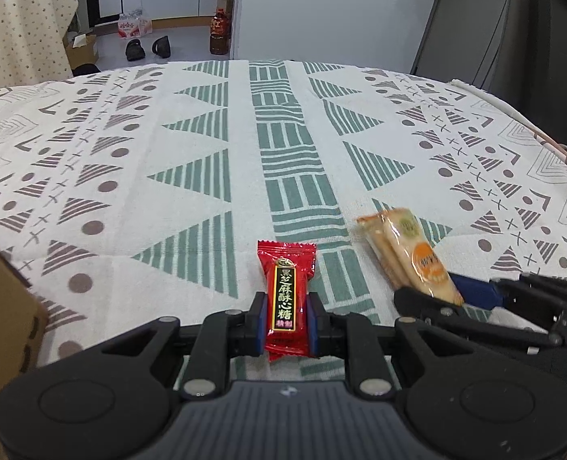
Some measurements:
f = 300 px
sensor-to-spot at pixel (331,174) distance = 10.3 inches
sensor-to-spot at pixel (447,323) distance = 4.9 inches
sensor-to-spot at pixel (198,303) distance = 6.7 inches
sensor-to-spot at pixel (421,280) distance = 6.7 inches
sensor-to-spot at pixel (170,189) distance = 9.0 inches
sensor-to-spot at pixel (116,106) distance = 12.2 inches
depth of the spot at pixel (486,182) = 11.5 inches
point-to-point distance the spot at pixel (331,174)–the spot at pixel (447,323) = 6.7 inches
